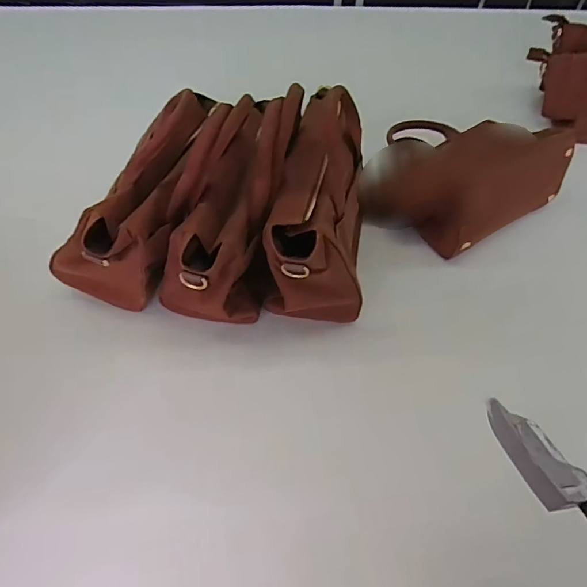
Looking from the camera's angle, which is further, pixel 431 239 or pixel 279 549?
pixel 431 239

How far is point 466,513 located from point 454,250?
0.346 meters

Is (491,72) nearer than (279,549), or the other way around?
(279,549)

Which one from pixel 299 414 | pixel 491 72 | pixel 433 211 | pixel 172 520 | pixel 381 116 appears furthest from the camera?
pixel 491 72

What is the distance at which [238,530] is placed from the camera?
0.467 m

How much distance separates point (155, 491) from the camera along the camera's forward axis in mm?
459

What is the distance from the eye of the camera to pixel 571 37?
0.876 meters

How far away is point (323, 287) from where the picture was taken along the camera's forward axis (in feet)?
1.645

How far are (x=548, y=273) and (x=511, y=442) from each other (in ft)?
1.500

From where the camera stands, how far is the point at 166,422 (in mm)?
483

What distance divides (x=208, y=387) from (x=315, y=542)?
0.196 metres

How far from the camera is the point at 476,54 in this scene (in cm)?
86.8

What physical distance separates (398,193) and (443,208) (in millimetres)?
71

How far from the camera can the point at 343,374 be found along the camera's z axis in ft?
1.746

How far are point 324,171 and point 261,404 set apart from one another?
0.269 m

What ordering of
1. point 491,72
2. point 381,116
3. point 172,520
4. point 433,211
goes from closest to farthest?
point 172,520
point 433,211
point 381,116
point 491,72

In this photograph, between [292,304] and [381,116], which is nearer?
[292,304]

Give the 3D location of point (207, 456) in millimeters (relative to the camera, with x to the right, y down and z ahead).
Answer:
(-91, 172, 485)

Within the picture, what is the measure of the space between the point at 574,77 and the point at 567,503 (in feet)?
2.749

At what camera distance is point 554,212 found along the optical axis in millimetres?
710

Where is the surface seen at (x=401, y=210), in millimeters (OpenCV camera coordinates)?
(164, -126, 693)

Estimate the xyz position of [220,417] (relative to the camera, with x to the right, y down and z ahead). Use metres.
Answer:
(-0.080, 0.136, 0.504)

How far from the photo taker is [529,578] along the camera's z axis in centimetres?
41.3
